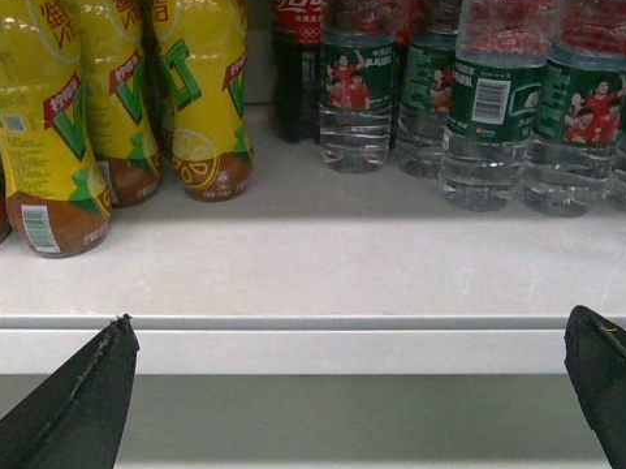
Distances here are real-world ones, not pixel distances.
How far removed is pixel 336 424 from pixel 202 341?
0.964 ft

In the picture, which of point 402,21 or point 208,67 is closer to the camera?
point 208,67

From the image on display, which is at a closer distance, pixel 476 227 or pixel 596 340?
pixel 596 340

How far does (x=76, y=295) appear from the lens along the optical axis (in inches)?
12.81

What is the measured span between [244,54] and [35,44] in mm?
145

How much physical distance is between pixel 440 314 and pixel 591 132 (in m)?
0.181

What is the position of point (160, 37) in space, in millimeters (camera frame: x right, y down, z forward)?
(-107, -138, 357)

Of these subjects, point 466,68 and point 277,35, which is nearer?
point 466,68

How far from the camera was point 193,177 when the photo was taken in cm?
41.1

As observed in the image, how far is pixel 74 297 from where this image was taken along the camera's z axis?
0.323 metres

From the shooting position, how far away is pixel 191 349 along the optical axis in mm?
308

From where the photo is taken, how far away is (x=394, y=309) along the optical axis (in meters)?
0.320

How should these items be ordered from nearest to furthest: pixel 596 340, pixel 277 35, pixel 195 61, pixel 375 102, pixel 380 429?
pixel 596 340 < pixel 195 61 < pixel 375 102 < pixel 277 35 < pixel 380 429

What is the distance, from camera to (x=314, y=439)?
535 mm

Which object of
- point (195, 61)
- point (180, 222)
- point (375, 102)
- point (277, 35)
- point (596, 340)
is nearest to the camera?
point (596, 340)

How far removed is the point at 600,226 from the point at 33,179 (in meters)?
0.407

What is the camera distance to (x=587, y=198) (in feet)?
1.327

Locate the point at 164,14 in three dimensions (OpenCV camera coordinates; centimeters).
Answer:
(-10.1, -14.9, 34.6)

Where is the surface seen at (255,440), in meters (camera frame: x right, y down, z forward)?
(-0.059, 0.211, 0.532)

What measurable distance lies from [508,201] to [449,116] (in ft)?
0.281

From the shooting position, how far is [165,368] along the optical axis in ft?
1.020

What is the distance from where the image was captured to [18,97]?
0.293 m

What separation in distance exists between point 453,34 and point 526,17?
6.6 cm
